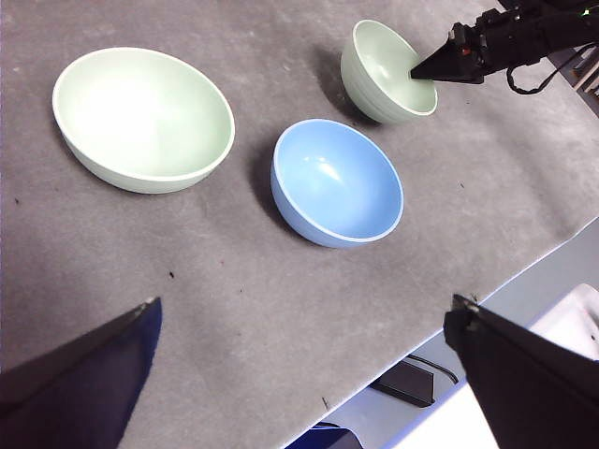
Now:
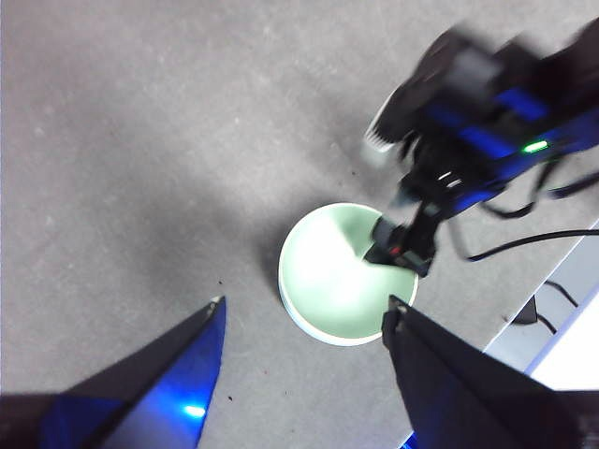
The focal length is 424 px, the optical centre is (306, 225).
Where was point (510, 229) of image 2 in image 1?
[486, 225]
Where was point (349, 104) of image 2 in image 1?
hidden
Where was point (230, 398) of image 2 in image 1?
[172, 274]
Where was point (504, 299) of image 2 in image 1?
[476, 281]
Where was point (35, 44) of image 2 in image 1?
out of view
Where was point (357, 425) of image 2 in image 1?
[314, 351]
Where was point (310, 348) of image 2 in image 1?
[279, 256]
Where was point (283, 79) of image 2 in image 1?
[304, 26]
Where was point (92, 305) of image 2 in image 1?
[28, 117]
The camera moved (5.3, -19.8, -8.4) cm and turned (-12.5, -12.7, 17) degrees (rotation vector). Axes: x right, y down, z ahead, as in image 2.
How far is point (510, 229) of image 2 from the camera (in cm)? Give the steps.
In image 1: (486, 225)
Lens distortion: small
Corrected for the turn = (486, 225) rotated by (12.5, 12.7, -17) degrees = (596, 47)
Parallax in y = 47 - 229 = -182 px
Pixels from centre = 47 - 225 = -178 px
Depth = (focal length * move down - pixels from centre * move ahead) / parallax = (424 * (-19.8) - (-178) * (-8.4)) / (-182) = (-8395.2 - 1495.2) / (-182) = -9890.4 / (-182) = 54.3 cm
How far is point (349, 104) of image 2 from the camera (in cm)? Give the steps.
In image 1: hidden, so can't triangulate
Depth by eye ~ 59.6 cm
